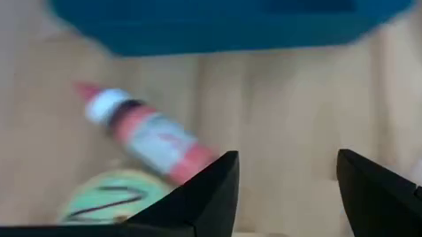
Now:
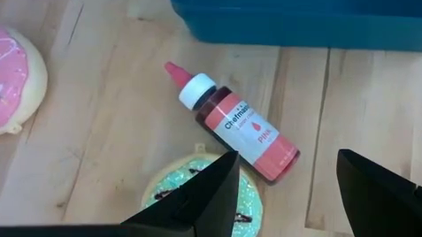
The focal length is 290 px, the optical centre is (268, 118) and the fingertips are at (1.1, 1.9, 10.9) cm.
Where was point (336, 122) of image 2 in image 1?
[260, 122]
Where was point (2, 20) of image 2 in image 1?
out of view
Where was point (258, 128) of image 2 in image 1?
[170, 138]
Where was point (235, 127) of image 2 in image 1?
[148, 139]
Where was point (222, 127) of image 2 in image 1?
[135, 141]
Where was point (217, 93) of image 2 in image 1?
[126, 107]
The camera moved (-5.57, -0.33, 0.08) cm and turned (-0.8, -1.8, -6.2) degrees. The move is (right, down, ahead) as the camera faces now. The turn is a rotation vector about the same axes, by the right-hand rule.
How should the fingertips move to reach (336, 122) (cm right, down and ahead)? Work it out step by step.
In image 1: (260, 122)
Lens distortion: small
With the camera's turn undone = (260, 122) rotated by (0.8, 1.8, 6.2) degrees = (269, 118)
Parallax in x = 269 - 336 = -67 px
Pixels from centre = 269 - 268 = 1 px
Depth = (focal length * move right - pixels from centre * move ahead) / parallax = (290 * (-5.57) - 1 * 0.08) / (-67) = (-1615.3 - 0.08) / (-67) = -1615.38 / (-67) = 24.1 cm
Right of the camera = (x - centre x) * depth / focal length = (336 - 268) * 24.1 / 290 = 5.7 cm
Down from the camera = (y - centre y) * depth / focal length = (122 - 118) * 24.1 / 290 = 0.3 cm
From the fingertips = (right, down, depth) - fingertips = (5.7, 0.3, 24.1) - (1.1, 1.9, 10.9) = (4.6, -1.6, 13.2) cm
Between the fingers? no
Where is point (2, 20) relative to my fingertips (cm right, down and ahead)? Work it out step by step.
In image 1: out of view, so can't triangulate
Estimated depth: about 22.0 cm
Right of the camera: about -20.5 cm
Down from the camera: about -7.5 cm
From the fingertips = (right, down, depth) - fingertips = (-20.5, -7.5, 22.0) - (1.1, 1.9, 10.9) = (-21.6, -9.4, 11.1) cm
Between the fingers? no
